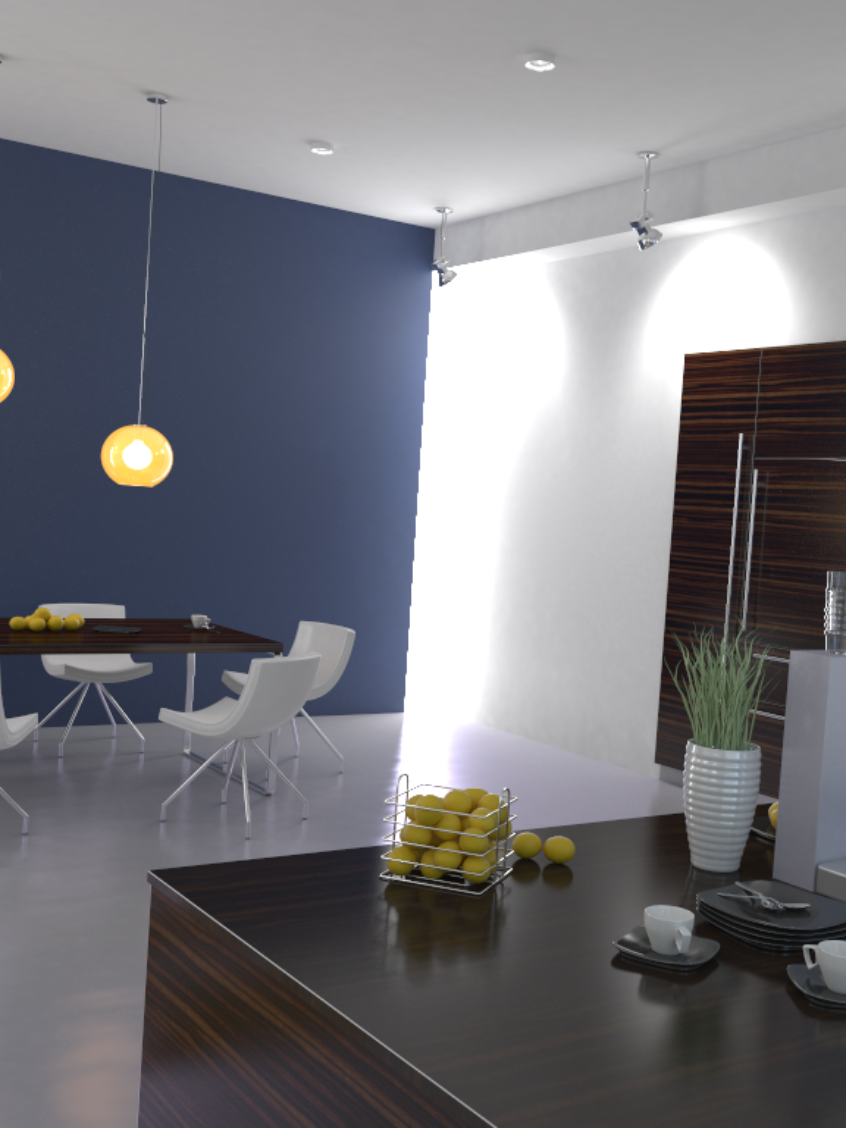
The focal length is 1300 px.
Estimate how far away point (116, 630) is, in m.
6.586
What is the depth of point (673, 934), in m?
2.018
